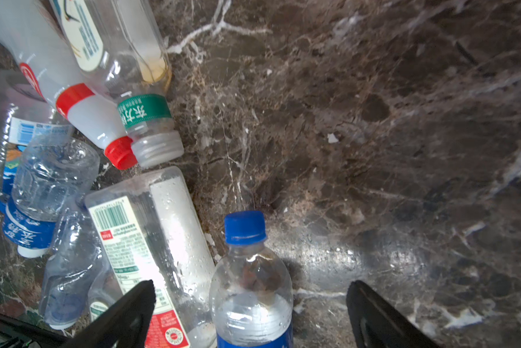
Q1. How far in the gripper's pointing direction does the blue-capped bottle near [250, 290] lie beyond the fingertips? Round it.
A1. About 2 centimetres

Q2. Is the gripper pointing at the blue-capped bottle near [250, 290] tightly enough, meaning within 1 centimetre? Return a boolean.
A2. False

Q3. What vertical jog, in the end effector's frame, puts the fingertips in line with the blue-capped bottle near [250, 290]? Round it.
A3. Down: 3 centimetres

